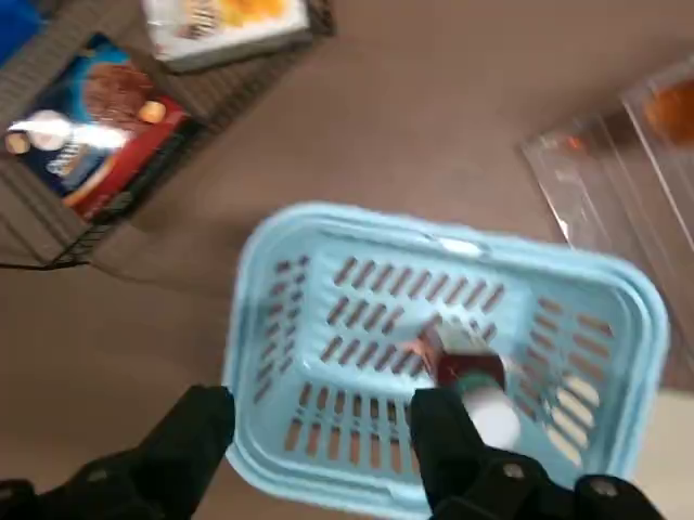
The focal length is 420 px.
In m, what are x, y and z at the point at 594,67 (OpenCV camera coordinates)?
(0.269, -0.217, 0.457)

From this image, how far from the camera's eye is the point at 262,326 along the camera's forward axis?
34.1 centimetres

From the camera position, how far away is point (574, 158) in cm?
46.8

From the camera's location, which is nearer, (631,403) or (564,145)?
(631,403)

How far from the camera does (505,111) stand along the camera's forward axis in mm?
465

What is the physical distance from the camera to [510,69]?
0.46m

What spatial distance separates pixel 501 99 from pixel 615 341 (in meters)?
0.28

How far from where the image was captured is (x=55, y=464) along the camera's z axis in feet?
1.72

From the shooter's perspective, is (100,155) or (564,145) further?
(564,145)

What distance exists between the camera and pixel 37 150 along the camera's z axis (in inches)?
16.68

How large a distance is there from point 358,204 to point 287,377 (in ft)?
0.68

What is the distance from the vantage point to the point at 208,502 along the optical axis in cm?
52.6

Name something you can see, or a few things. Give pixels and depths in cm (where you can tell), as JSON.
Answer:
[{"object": "white box", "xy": [228, 25], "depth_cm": 41.8}, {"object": "wire rack", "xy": [234, 92]}, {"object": "red-and-dark-blue packet", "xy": [99, 125], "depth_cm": 42.0}, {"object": "bottle", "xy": [472, 378], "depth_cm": 33.8}, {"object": "turquoise basket", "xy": [640, 324], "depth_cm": 31.2}, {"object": "brown desk", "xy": [433, 118], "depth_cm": 46.8}]

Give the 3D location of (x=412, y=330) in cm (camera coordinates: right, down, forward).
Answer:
(7.3, 7.8, 49.2)

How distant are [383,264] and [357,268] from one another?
30 millimetres

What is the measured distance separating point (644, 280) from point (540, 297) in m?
0.16

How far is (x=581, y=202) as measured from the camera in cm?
47.3

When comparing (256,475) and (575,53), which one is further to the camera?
(575,53)
